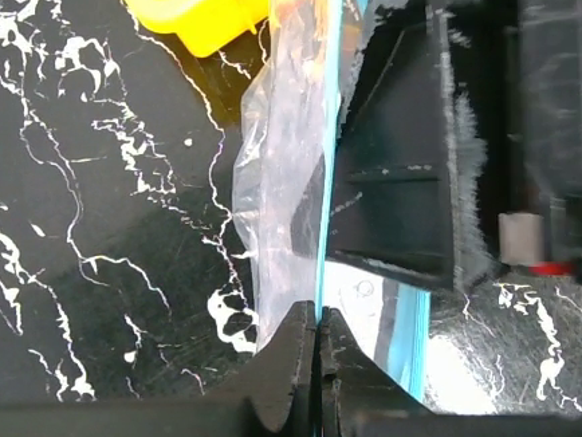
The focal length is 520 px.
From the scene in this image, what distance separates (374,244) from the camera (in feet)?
0.457

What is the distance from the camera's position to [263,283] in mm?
276

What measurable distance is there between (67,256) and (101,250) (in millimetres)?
21

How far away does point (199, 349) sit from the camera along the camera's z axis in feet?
0.921

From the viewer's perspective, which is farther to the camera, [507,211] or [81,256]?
[81,256]

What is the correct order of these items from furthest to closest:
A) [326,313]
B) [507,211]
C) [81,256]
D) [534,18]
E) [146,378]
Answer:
[81,256] > [146,378] > [326,313] > [507,211] > [534,18]

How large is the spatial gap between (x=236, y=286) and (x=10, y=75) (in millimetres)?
203

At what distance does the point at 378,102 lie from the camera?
13.2 centimetres

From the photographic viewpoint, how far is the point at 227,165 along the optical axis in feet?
1.001

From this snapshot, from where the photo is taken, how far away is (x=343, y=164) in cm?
14.7

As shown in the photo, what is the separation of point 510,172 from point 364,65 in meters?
0.045

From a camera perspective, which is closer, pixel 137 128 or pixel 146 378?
pixel 146 378

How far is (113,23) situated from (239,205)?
14.9 centimetres

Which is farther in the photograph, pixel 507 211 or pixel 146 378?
pixel 146 378

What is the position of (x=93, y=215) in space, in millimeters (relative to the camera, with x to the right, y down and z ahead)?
(-114, -1, 312)

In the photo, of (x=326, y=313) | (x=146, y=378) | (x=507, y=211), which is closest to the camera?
(x=507, y=211)

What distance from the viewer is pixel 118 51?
13.28 inches

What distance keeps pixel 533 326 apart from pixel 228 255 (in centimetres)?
16.5

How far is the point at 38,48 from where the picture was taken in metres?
0.348

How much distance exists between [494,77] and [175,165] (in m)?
0.236

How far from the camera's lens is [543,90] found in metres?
0.082

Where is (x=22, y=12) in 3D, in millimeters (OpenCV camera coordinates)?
(-173, -132, 357)

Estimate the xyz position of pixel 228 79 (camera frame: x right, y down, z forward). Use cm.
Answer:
(-3.6, -8.2, 31.9)
